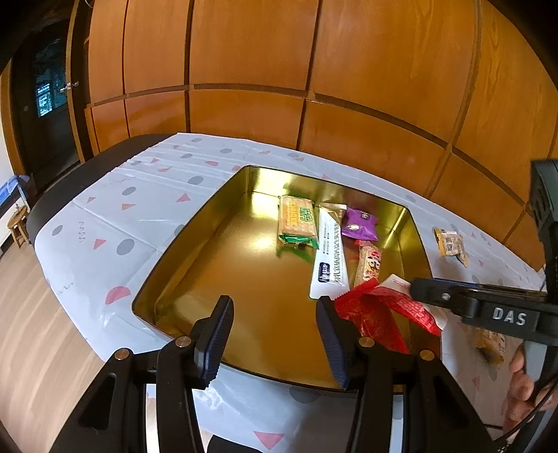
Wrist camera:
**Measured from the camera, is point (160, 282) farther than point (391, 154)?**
No.

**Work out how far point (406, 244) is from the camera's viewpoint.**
It's 277 mm away.

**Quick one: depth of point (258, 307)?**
Point (258, 307) sits about 214 mm away.

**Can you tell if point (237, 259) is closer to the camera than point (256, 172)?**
Yes.

